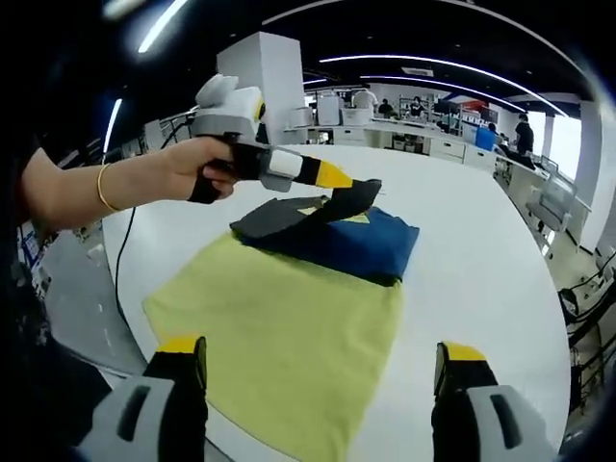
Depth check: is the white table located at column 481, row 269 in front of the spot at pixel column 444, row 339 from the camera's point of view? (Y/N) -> N
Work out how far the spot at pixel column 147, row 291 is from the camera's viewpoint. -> 28.1 cm from the camera.
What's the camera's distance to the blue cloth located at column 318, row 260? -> Maybe 30.4 cm.
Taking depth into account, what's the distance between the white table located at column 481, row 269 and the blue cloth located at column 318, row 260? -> Around 27.0 cm, point to point.
